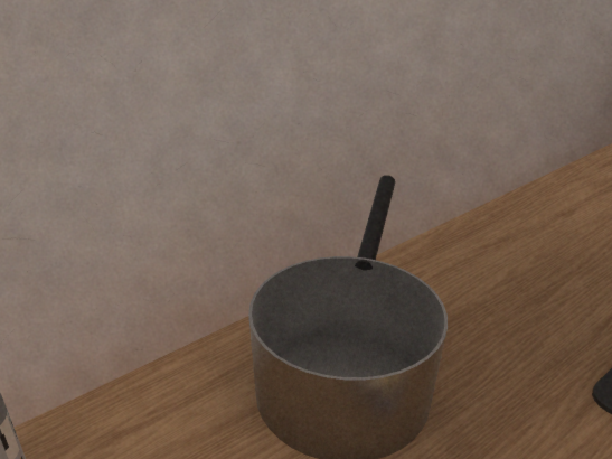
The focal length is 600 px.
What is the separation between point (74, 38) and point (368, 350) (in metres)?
0.478

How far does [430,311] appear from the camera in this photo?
2.108 feet

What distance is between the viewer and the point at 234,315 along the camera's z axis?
38.01 inches

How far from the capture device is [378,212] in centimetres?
75.1

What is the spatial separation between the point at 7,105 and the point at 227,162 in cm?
29.4

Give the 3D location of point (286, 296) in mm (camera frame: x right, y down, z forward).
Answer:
(-22, 77, 685)

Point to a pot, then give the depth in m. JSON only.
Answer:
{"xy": [347, 339], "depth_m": 0.733}

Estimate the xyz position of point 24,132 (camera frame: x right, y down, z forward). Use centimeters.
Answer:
(-30.2, -10.3, 64.5)

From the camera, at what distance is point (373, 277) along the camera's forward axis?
693 mm

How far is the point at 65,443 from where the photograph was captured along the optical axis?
0.595m

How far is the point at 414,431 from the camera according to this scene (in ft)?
1.957

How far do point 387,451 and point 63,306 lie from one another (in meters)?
0.444

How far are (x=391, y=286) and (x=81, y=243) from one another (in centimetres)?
38.2

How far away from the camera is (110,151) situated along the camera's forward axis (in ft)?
2.352

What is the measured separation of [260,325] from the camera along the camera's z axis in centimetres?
65.0
